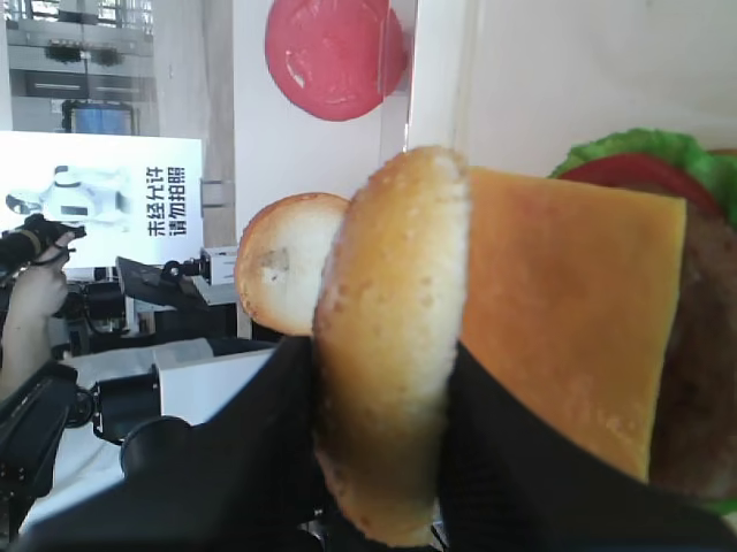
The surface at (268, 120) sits 599 millimeters from the camera.
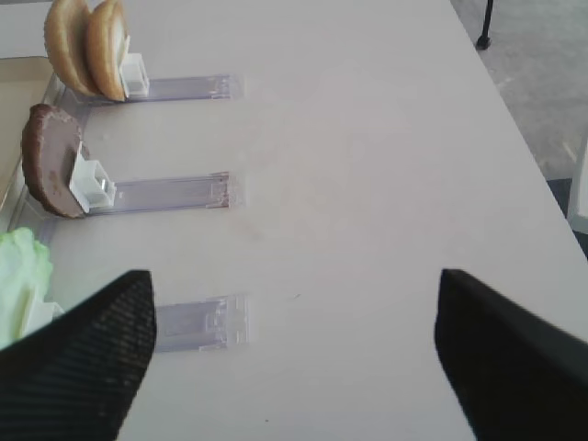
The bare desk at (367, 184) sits 418 millimeters from the camera.
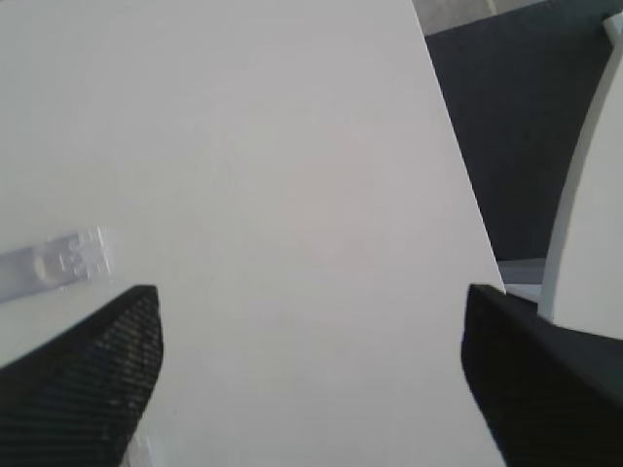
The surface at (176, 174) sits 347 millimeters from the camera.
